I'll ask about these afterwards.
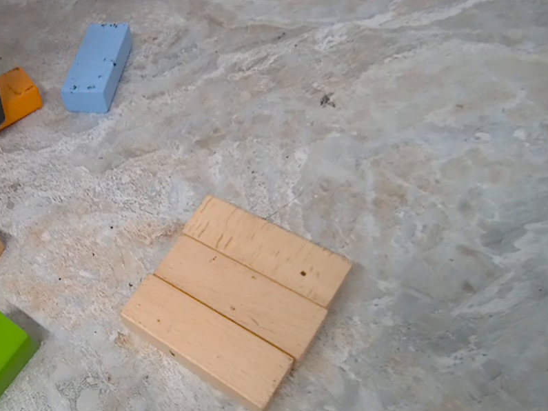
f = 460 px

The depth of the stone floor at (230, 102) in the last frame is 0.302 m.
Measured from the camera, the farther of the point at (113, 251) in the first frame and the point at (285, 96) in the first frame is the point at (285, 96) in the first frame.
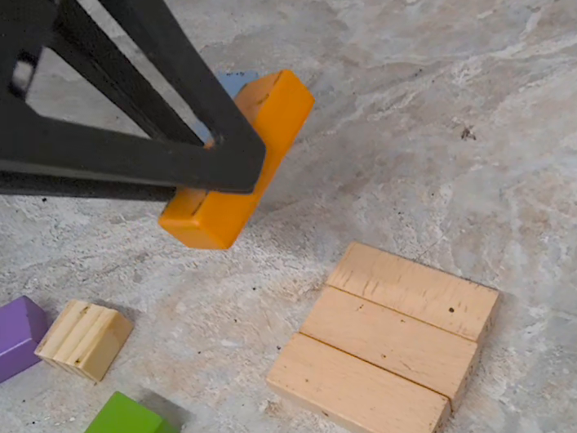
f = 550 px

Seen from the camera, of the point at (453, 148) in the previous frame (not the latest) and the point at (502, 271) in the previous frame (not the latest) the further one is the point at (453, 148) in the previous frame (not the latest).
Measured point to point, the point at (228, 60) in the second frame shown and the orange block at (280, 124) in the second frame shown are 0.234 m apart.
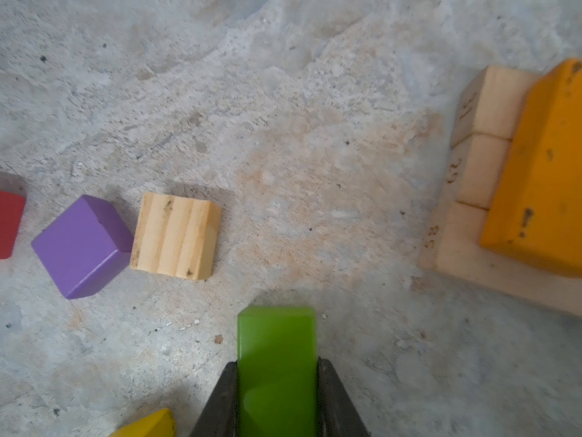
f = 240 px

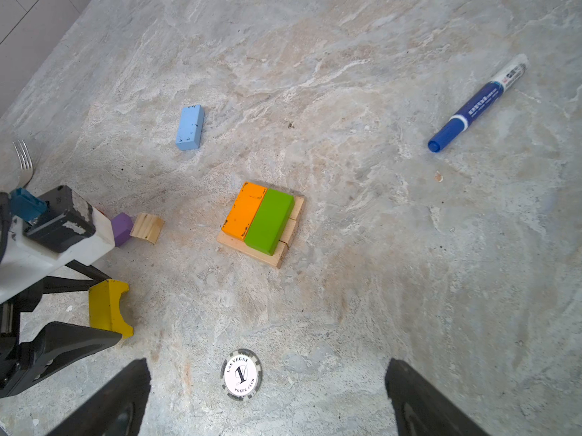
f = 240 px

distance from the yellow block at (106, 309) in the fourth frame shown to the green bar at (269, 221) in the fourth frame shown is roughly 0.190 m
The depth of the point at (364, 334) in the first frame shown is 0.220 m.
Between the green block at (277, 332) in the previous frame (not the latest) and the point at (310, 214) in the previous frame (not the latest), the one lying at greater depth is the point at (310, 214) in the previous frame (not the latest).
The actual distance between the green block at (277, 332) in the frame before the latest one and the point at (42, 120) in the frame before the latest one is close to 0.152 m.
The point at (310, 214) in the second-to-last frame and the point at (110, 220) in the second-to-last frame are 0.087 m apart.
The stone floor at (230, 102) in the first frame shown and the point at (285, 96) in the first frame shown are 0.031 m apart.
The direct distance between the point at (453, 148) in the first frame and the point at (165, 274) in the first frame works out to 0.160 m.
